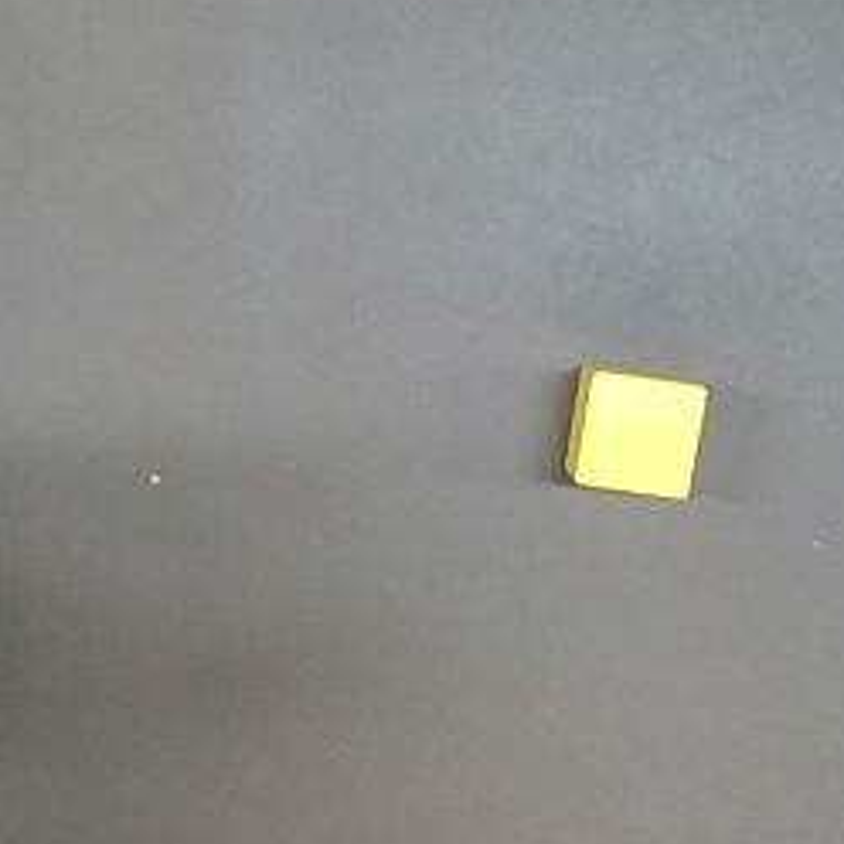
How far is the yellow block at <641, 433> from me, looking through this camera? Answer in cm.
56.7cm
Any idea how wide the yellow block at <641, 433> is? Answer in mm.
55mm
